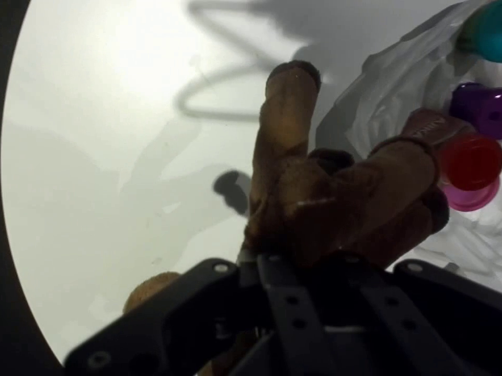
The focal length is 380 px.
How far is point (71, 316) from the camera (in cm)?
49.2
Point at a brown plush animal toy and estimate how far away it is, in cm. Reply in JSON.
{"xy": [332, 204], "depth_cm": 13.3}
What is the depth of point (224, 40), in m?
0.365
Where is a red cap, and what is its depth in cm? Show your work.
Location: (472, 153)
Edge pixels: (467, 134), (477, 190)
Span in the image = √((477 − 467)² + (190 − 134)²) = 57 px
Actual span ≈ 4.5 cm
Depth = focal length × actual span ÷ span in the image = 380 × 4.5 ÷ 57 = 30.0 cm
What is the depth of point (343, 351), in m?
0.089
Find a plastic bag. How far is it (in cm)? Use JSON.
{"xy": [495, 239], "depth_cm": 42.4}
